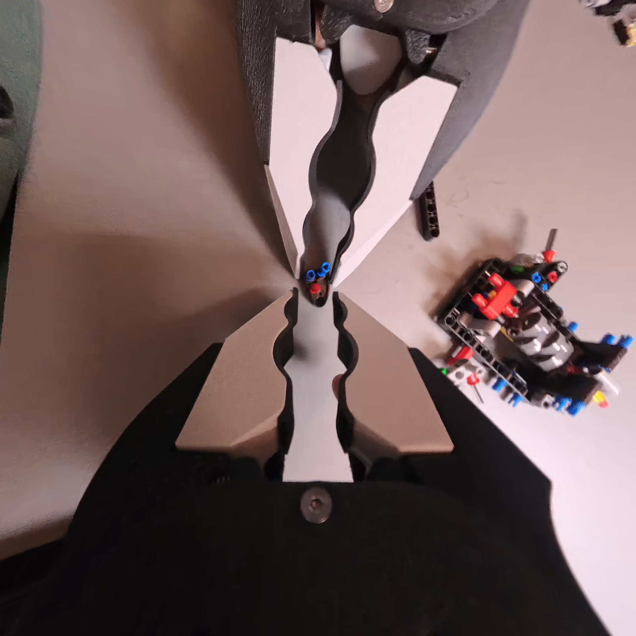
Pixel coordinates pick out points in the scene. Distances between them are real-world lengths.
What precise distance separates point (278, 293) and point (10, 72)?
7.23 inches

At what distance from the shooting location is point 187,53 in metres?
0.161

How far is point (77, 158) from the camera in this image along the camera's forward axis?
0.510 ft

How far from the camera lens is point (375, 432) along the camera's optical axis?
0.067 metres

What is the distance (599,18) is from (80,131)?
13.89 inches

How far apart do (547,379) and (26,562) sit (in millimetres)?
315

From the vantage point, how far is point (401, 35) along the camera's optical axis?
0.300ft

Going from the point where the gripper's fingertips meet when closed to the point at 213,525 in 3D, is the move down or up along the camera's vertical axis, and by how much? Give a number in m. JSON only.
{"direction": "down", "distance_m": 0.051}

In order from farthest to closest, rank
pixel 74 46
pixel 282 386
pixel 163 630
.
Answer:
pixel 74 46
pixel 282 386
pixel 163 630

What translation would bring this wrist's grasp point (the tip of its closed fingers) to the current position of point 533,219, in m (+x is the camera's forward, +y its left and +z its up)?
(0.032, -0.149, 0.054)

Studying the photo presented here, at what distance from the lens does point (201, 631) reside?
37 millimetres

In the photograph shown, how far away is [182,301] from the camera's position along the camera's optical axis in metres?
0.162

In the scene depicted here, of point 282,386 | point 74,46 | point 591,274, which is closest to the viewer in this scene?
point 282,386

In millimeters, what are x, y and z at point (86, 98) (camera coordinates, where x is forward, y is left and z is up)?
(155, 135, 128)

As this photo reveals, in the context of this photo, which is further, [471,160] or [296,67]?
[471,160]

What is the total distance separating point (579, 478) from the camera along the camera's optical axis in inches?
7.39

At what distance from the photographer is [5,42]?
14.0cm

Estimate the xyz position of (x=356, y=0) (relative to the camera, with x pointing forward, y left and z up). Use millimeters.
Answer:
(83, -12, 98)

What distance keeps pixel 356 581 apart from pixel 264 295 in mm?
143

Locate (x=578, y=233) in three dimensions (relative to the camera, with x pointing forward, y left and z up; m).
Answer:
(0.187, -0.183, 0.059)

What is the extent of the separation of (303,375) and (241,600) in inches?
5.12

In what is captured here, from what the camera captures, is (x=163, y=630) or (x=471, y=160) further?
(x=471, y=160)

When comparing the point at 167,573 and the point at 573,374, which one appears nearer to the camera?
the point at 167,573

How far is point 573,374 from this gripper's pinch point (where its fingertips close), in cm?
15.7

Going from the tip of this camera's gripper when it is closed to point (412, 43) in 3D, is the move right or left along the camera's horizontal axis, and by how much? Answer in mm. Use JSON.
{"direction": "right", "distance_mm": 32}

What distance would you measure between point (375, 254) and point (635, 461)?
24.0cm

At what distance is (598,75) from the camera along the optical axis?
0.188 meters
